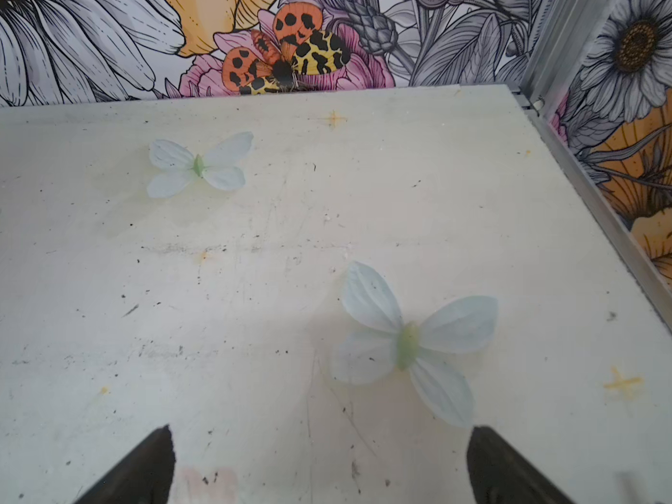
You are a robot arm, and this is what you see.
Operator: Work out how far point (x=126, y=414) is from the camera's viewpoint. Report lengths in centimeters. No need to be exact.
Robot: 18 cm
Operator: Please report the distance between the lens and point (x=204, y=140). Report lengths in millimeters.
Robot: 325 mm
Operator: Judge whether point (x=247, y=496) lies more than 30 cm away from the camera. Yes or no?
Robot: no
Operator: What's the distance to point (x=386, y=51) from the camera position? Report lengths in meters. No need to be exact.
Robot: 0.39 m
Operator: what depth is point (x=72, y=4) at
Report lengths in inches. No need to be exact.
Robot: 13 in
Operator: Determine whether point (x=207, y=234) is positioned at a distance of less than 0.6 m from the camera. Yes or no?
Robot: yes
